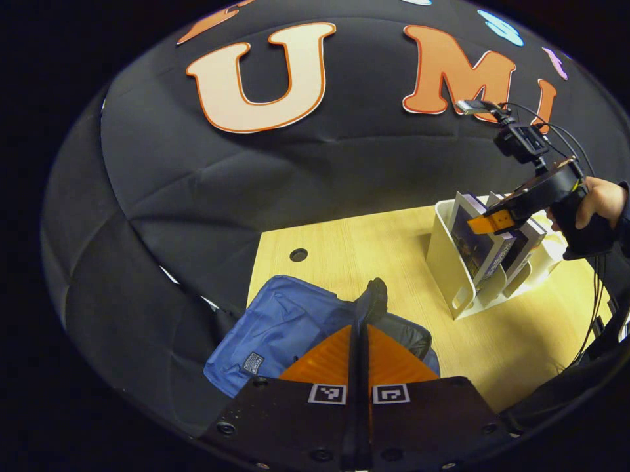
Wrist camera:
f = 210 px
Operator: Would you say pixel (211,157) is behind pixel (312,299), depth-wise, from the camera's view? True or false?
Robot: true
Operator: Would you say pixel (406,196) is behind pixel (409,278), depth-wise, from the camera's view? True or false?
Robot: true
Operator: Would you say pixel (203,331) is behind pixel (316,322), depth-wise, from the camera's view? True or false?
Robot: true
